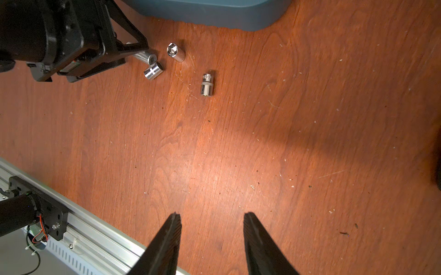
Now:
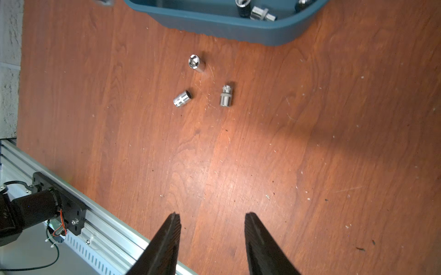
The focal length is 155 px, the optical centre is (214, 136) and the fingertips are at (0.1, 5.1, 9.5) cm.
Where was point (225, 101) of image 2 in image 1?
[205, 90]
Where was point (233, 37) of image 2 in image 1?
[211, 21]
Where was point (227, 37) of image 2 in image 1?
[205, 22]
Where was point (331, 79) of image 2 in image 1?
[310, 64]
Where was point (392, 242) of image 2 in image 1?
[374, 224]
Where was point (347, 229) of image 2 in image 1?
[331, 214]
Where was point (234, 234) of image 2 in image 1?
[220, 227]
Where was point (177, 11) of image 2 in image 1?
out of view
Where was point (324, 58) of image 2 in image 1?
[303, 42]
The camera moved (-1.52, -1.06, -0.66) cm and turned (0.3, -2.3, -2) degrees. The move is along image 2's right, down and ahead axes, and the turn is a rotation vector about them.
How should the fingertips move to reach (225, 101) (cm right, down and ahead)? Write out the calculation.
In image 1: (205, 90)
Lens distortion: small
With the camera's turn undone = (205, 90) rotated by (-0.3, 2.3, 2) degrees = (213, 91)
Parallax in x = 213 − 225 = -12 px
Pixels from centre = 213 − 214 = -1 px
Depth = (focal length × move right − pixels from centre × move ahead) ÷ parallax = (155 × (-1.52) − (-1) × (-0.66)) ÷ (-12) = (-235.6 − 0.66) ÷ (-12) = -236.26 ÷ (-12) = 19.7 cm
Right of the camera ≈ 1.4 cm
Down from the camera ≈ -4.1 cm
From the fingertips = (right, down, depth) − fingertips = (1.4, -4.1, 19.7) − (0.1, 5.1, 9.5) = (1.3, -9.2, 10.2) cm
Is that point where the fingertips would close? no
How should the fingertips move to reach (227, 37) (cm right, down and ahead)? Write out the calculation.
In image 1: (205, 22)
Lens distortion: small, but non-square pixels can throw off triangulation
Depth ≈ 19.3 cm
Right of the camera ≈ 1.6 cm
Down from the camera ≈ -11.6 cm
From the fingertips = (right, down, depth) − fingertips = (1.6, -11.6, 19.3) − (0.1, 5.1, 9.5) = (1.5, -16.7, 9.8) cm
Is that point where the fingertips would close? no
